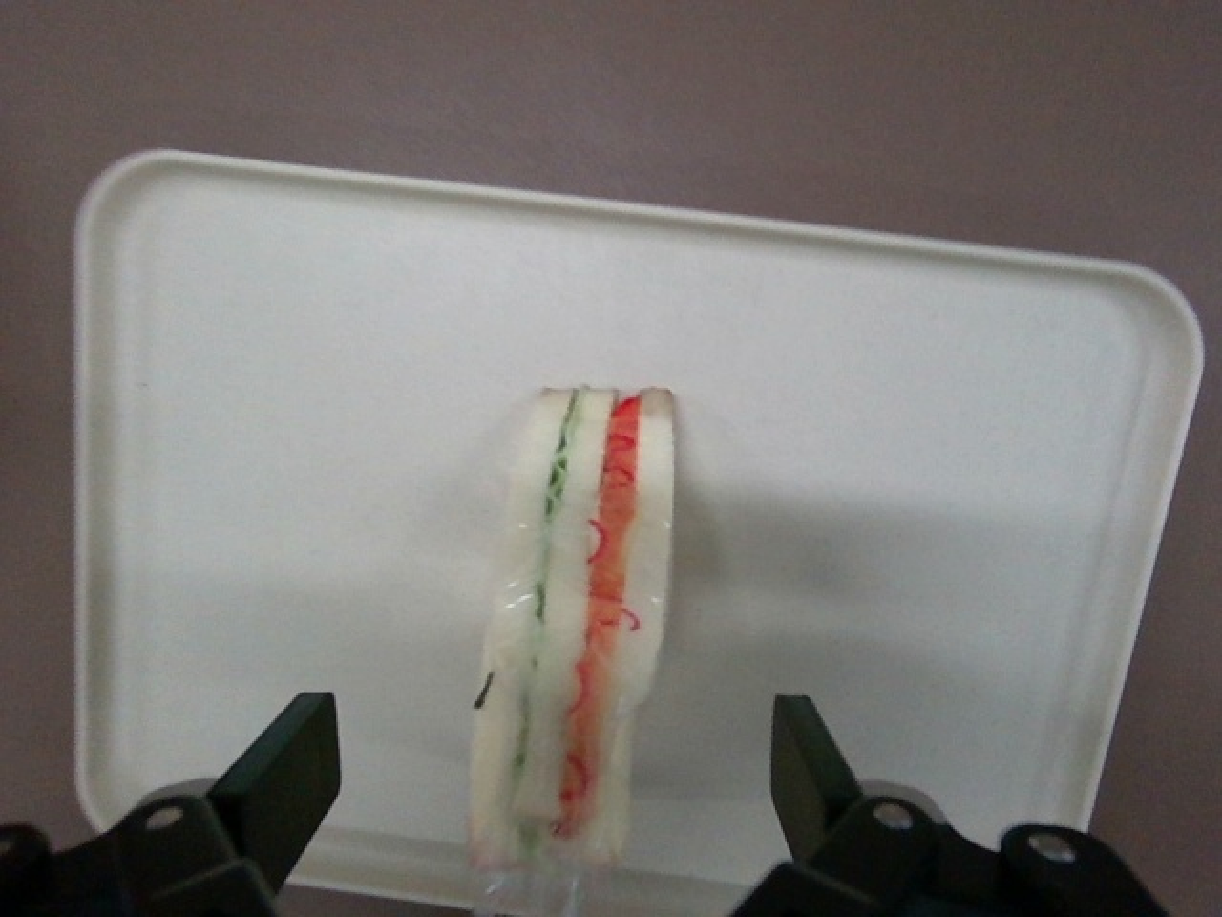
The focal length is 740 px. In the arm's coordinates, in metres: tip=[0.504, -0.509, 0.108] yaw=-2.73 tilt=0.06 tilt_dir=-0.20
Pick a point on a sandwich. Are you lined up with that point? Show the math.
Sandwich: pixel (579, 623)
Where the gripper would land: (577, 640)
Error right in the picture ≈ 0.000 m
Error up in the picture ≈ 0.003 m
Picture right, in the arm's axes = (cos(yaw), sin(yaw)) = (cos(-2.73), sin(-2.73)) = (-0.916, -0.400)
Picture up, in the arm's axes = (-sin(yaw), cos(yaw)) = (0.400, -0.916)
Move = error right * picture right + error up * picture up = 0.000 * (-0.916, -0.400) + 0.003 * (0.400, -0.916) = (0.001, -0.003) m
Target = tip + move = (0.504, -0.509) + (0.001, -0.003) = (0.505, -0.512) m
Length of the move = sqrt(0.001^2 + (-0.003)^2) = 0.003 m
Lined up (within 0.02 m)? 0.003 < 0.02, so yes
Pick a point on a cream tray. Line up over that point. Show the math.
Cream tray: pixel (268, 402)
Where the gripper would land: (577, 640)
Error right in the picture ≈ -0.118 m
Error up in the picture ≈ 0.062 m
Picture right, in the arm's axes = (cos(yaw), sin(yaw)) = (cos(-2.73), sin(-2.73)) = (-0.916, -0.400)
Picture up, in the arm's axes = (-sin(yaw), cos(yaw)) = (0.400, -0.916)
Move = error right * picture right + error up * picture up = -0.118 * (-0.916, -0.400) + 0.062 * (0.400, -0.916) = (0.133, -0.010) m
Target = tip + move = (0.504, -0.509) + (0.133, -0.010) = (0.637, -0.519) m
Length of the move = sqrt(0.133^2 + (-0.010)^2) = 0.133 m
Lined up before the move (within 0.02 m)? 0.133 >= 0.02, so no
